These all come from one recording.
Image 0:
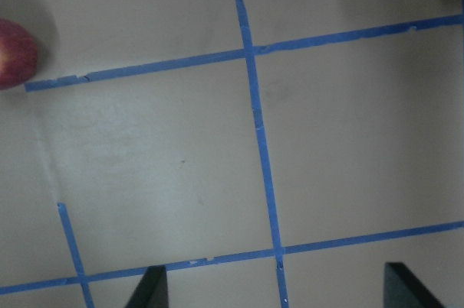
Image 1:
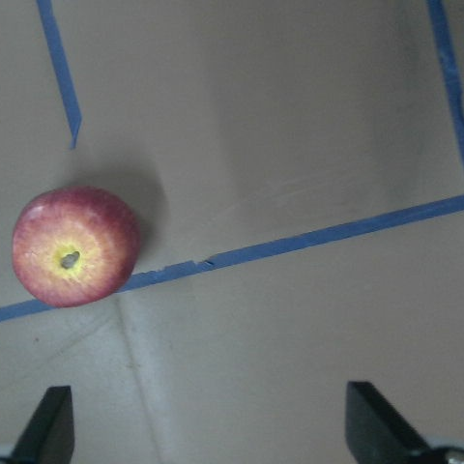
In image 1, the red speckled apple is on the left.
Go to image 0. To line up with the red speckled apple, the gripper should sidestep left.
